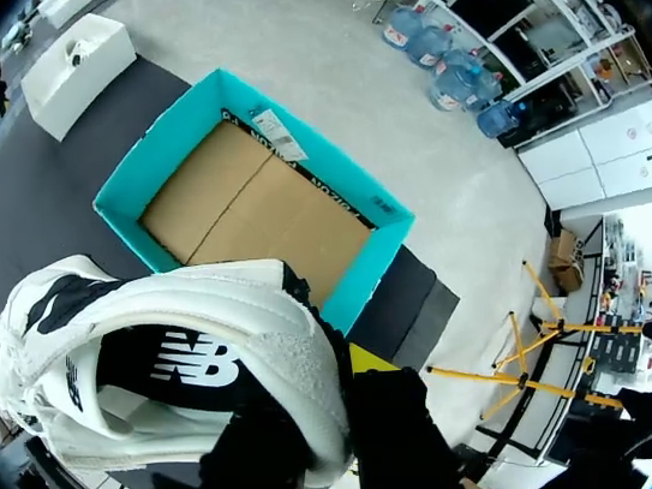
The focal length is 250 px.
Input: how far is pixel (468, 60) from pixel (315, 105) in real life
[m] Round it. Reply in plain English.
Output: Roughly 1.3 metres.
Input: Distance from camera to pixel (378, 95): does it exceed 3 metres?
Output: Nope
Input: is pixel (315, 105) closer than 1 metre to the camera
Output: Nope
Input: What is the distance between the camera and pixel (490, 287) (m)? Round it. Reply in plain English.
Output: About 1.6 metres.
Input: So how far away from us is pixel (480, 77) in this picture (m)? Round it. Reply in plain English.
Output: Approximately 1.4 metres.
Input: Tell me the distance from the viewpoint to pixel (468, 60). [m] Round it. Reply in plain English.
Output: Estimated at 1.3 metres.
Input: I want to know how far pixel (440, 144) is from the camera. [m] Round it. Reply in plain English.
Output: The depth is 1.6 metres.
